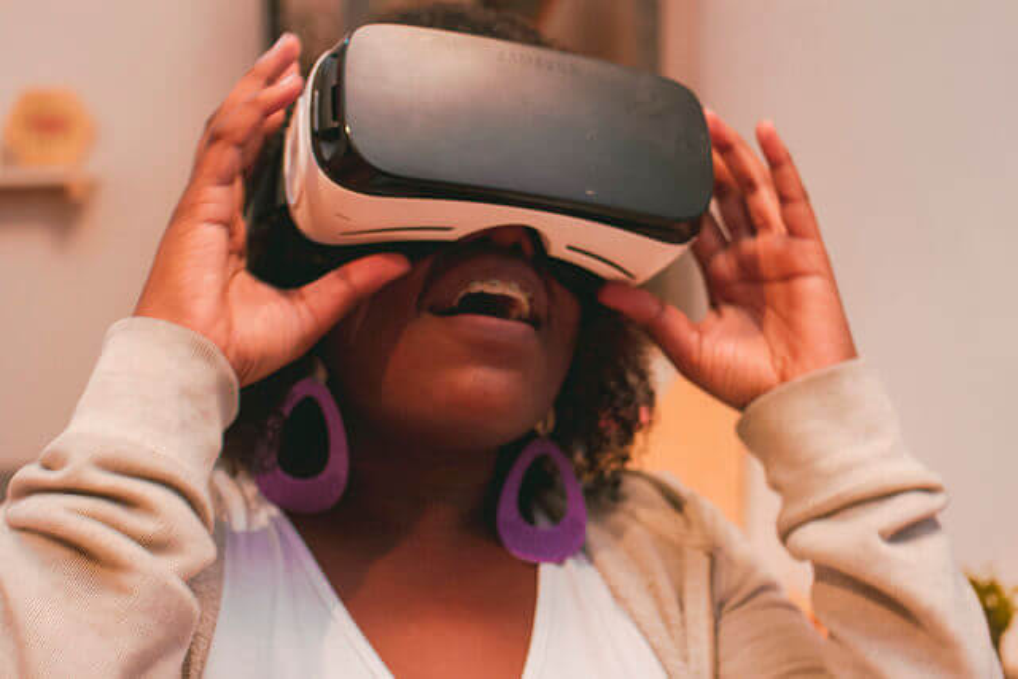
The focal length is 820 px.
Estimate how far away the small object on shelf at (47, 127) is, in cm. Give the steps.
Opposite edges: (2, 128), (96, 128)
True size ≈ 10.6 cm
Size in pixels = 96 − 2 = 94 px
Depth = focal length × true size / size in pixels = 820 × 10.6 / 94 = 92.5 cm
